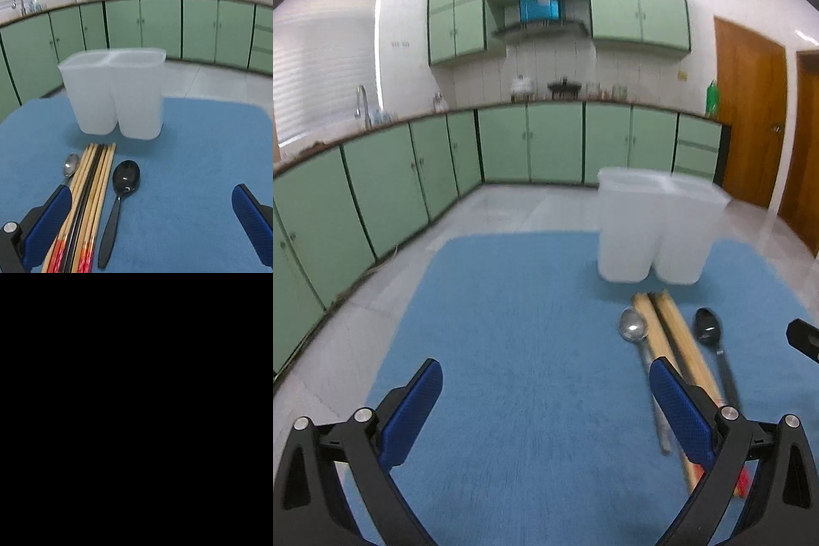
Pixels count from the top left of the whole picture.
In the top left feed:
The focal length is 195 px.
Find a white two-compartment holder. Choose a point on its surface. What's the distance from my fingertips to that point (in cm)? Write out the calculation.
Where the fingertips would meet: at (154, 186), depth: about 12.9 cm
White two-compartment holder: at (117, 97), depth: about 25.4 cm
Forward = object depth - fingertip depth = 25.4 - 12.9 = 12.5 cm
Right of the fingertips: about -4.8 cm
Down from the fingertips: about -8.4 cm
Straight-line distance = sqrt(forward^2 + right^2 + down^2) = sqrt(12.5^2 + (-4.8)^2 + (-8.4)^2) = 15.8 cm
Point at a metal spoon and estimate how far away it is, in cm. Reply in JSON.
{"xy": [71, 164], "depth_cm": 26.2}
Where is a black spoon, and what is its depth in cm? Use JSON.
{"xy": [125, 176], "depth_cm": 23.8}
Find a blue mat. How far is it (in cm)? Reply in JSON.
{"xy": [183, 243], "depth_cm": 17.8}
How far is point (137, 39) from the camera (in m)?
2.040
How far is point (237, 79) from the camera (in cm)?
166.8
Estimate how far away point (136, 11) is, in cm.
182.0
